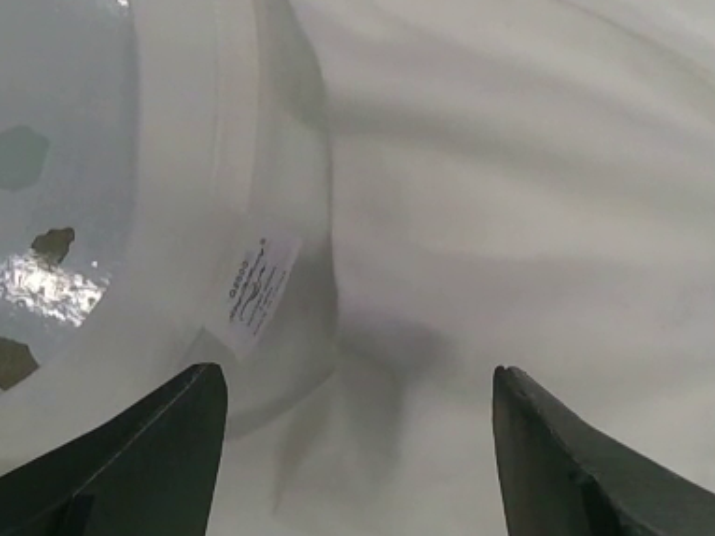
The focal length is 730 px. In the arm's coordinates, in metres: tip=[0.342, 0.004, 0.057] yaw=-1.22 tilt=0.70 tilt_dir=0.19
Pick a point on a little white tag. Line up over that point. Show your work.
Little white tag: at (254, 292)
Spot straight below the gripper: (339, 326)
Gap right in the picture ≈ -0.022 m
Gap up in the picture ≈ 0.010 m
Picture right, in the arm's axes = (cos(yaw), sin(yaw)) = (cos(-1.22), sin(-1.22)) = (0.344, -0.939)
Picture up, in the arm's axes = (-sin(yaw), cos(yaw)) = (0.939, 0.344)
Move = gap right × picture right + gap up × picture up = -0.022 × (0.344, -0.939) + 0.010 × (0.939, 0.344) = (0.002, 0.024) m
Target = tip + move = (0.342, 0.004) + (0.002, 0.024) = (0.344, 0.028) m
Distance to move = √(0.002² + 0.024²) = 0.024 m
Lined up before the move (within 0.02 m)? 0.024 ≥ 0.02, so no
